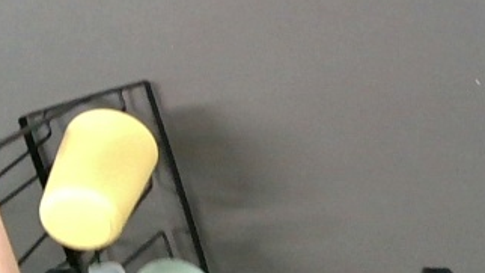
the yellow cup longest visible dimension = 0.113 m
the yellow cup width (real) = 0.068 m
the yellow cup depth value = 0.435 m
